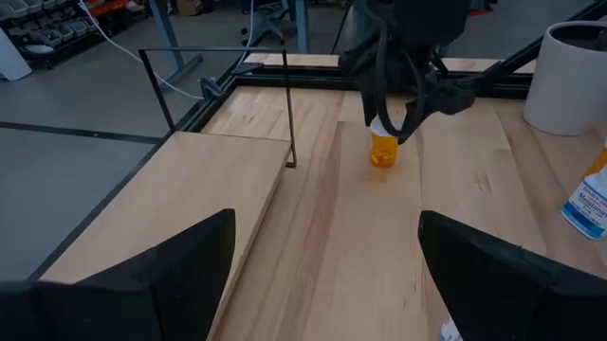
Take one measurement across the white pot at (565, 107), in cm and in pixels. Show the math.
Actual span ≈ 17.7 cm
Edges: (565, 23), (565, 134)
Span in pixels = 134 - 23 = 111 px
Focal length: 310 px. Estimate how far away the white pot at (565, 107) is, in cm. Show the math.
Depth = focal length · actual span / span in pixels = 310 · 17.7 / 111 = 49.4 cm
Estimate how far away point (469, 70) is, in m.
0.674
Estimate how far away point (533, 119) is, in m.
0.513
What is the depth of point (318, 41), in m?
3.127
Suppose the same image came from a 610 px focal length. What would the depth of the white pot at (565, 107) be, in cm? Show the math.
Depth = focal length · actual span / span in pixels = 610 · 17.7 / 111 = 97.3 cm
